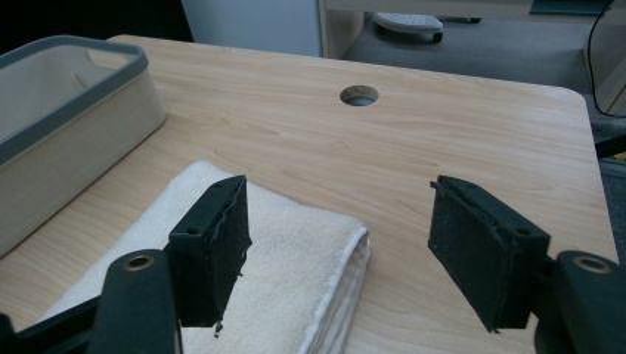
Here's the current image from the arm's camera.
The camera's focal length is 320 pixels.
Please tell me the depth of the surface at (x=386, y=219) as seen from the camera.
Along the camera's viewing axis, the surface at (x=386, y=219) is 27.2 cm out.
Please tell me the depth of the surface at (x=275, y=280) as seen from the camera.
Along the camera's viewing axis, the surface at (x=275, y=280) is 20.0 cm out.
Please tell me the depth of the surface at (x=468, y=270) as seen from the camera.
Along the camera's viewing axis, the surface at (x=468, y=270) is 7.9 cm out.
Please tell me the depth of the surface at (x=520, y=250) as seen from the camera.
Along the camera's viewing axis, the surface at (x=520, y=250) is 6.4 cm out.
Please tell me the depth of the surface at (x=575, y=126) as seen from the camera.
Along the camera's viewing axis, the surface at (x=575, y=126) is 33.0 cm out.
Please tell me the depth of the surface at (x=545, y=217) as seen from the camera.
Along the camera's viewing axis, the surface at (x=545, y=217) is 25.8 cm out.
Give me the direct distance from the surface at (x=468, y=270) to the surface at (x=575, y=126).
The 3D distance between the surface at (x=468, y=270) and the surface at (x=575, y=126) comes to 35.2 cm.
